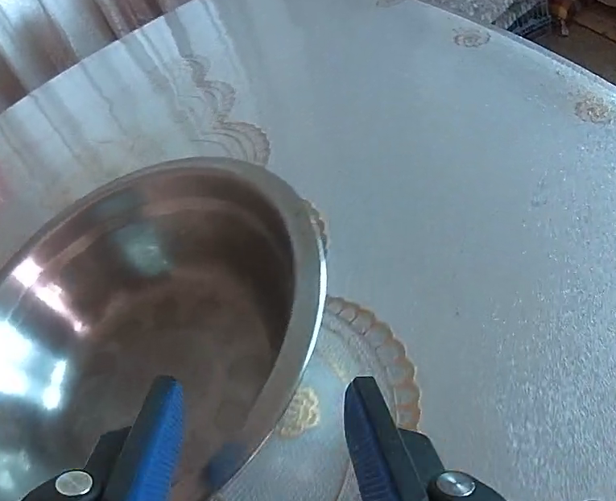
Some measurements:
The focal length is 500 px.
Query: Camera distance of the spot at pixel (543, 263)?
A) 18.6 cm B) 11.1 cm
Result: A
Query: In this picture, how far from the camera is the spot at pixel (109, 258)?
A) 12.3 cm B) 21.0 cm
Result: B
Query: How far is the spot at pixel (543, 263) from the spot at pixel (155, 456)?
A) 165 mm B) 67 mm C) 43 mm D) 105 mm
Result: A
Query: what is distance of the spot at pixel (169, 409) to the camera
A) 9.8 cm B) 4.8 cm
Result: A
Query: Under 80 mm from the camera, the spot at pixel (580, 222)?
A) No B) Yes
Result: A
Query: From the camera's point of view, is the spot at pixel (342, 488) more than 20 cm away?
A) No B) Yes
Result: A
